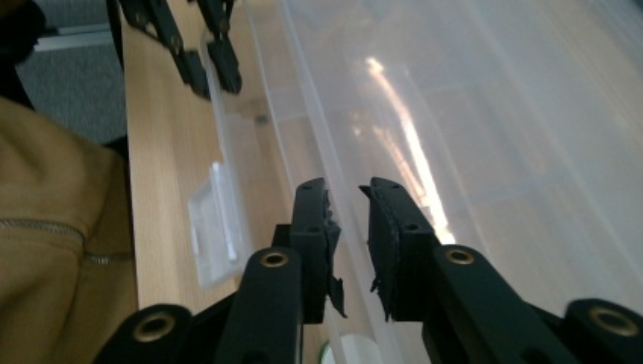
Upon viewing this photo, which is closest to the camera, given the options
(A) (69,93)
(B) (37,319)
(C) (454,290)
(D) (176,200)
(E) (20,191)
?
(C) (454,290)

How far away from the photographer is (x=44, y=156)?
26.3 cm

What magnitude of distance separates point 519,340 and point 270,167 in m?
0.279

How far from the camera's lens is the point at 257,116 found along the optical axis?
1.109 ft

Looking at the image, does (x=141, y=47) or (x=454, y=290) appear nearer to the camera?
(x=454, y=290)

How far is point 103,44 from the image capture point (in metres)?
1.125

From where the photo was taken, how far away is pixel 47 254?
0.223 metres

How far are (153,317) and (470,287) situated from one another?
57mm

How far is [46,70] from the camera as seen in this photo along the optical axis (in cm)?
105.9

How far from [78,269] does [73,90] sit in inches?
41.85

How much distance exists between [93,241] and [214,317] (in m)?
0.279

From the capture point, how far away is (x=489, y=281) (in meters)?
0.062

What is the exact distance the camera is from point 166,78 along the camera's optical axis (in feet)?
1.146

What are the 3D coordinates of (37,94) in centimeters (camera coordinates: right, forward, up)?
(-88.6, 102.2, 27.7)

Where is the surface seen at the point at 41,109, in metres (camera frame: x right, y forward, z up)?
(-0.855, 1.003, 0.225)

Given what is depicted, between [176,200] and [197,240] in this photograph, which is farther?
[176,200]

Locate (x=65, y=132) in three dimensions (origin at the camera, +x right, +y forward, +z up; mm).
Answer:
(-222, 286, 44)

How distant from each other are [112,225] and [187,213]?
70 mm

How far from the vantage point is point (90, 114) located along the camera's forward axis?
101.0 cm

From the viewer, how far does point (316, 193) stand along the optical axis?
0.098 metres

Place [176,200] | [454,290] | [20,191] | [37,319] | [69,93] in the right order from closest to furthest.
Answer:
1. [454,290]
2. [37,319]
3. [20,191]
4. [176,200]
5. [69,93]

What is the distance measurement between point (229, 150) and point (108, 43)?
122.8cm

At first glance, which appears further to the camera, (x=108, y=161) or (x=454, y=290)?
(x=108, y=161)
